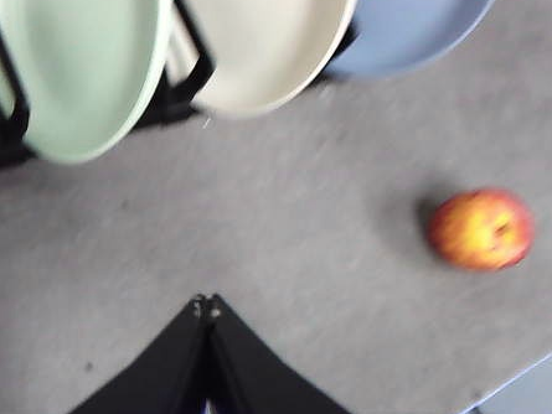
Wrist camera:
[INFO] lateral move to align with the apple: right 22.0 centimetres
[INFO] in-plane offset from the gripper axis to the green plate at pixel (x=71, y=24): left 9.1 centimetres, up 4.9 centimetres
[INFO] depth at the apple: 45.5 centimetres
